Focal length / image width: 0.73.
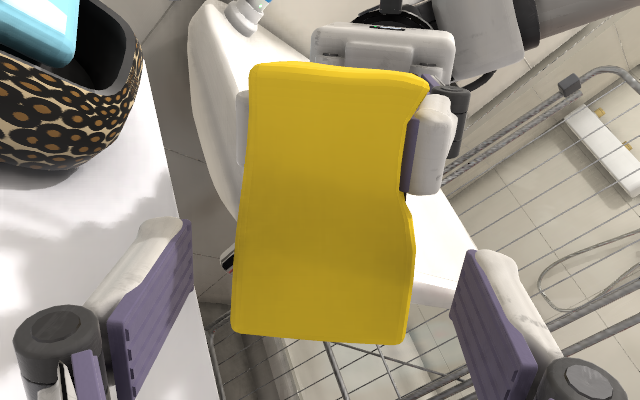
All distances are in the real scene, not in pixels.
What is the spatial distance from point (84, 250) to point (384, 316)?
18.0 centimetres

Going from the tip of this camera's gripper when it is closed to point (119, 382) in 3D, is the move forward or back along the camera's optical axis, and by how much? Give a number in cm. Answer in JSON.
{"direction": "back", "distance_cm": 3.1}

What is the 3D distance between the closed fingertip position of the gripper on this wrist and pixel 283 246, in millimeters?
21

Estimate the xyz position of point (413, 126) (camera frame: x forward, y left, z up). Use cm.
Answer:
(14.2, -2.8, 2.2)

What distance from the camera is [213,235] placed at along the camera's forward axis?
121.2cm

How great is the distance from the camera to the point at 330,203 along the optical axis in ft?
0.47

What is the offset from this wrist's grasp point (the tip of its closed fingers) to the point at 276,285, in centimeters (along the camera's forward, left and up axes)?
(1.9, 1.5, -0.5)

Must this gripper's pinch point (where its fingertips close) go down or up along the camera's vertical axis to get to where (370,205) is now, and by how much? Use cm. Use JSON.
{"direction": "up", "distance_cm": 2.2}

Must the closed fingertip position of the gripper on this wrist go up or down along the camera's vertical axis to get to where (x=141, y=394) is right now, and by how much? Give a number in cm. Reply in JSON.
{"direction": "down", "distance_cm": 7.2}

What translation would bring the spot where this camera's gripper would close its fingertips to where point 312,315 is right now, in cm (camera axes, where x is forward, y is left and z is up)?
(2.3, 0.4, -1.5)

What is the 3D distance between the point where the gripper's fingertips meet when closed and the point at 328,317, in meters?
0.03

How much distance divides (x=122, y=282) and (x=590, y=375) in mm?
100

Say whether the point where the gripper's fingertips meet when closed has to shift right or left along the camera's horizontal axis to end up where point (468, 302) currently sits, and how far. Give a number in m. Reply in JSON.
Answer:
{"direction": "right", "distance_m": 0.039}

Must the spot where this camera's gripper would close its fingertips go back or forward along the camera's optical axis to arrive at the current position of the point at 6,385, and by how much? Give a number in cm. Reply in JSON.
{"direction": "forward", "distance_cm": 5.7}

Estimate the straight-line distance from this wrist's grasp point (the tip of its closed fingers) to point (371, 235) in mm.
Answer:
24

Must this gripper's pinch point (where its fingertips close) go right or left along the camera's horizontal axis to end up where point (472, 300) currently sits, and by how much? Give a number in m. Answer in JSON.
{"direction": "right", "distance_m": 0.039}

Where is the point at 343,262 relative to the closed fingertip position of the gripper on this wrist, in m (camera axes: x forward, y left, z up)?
(0.017, -0.006, 0.003)

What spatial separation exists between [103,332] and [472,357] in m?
0.09

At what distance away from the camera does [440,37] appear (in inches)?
8.91

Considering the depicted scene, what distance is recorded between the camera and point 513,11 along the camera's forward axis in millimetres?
302
